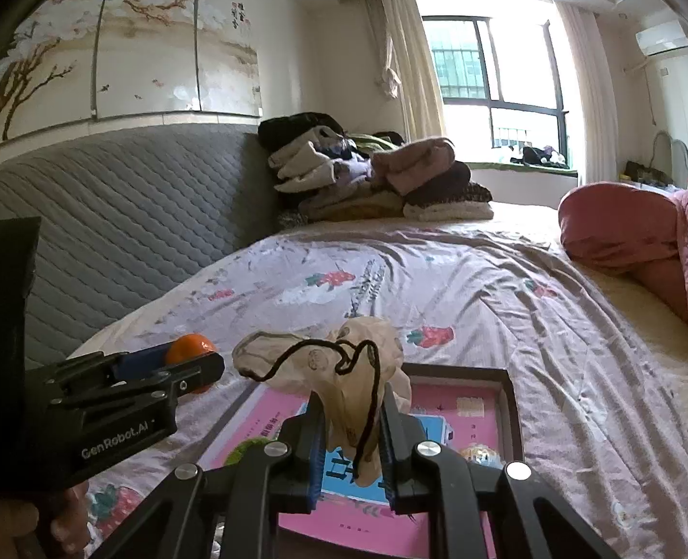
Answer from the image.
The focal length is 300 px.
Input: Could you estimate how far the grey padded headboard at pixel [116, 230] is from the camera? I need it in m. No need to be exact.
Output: about 0.66 metres
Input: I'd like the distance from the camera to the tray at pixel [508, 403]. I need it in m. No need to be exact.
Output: about 0.26 metres
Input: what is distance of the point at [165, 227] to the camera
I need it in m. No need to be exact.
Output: about 0.84 metres
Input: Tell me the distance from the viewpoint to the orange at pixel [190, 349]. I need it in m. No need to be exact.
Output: about 0.17 metres
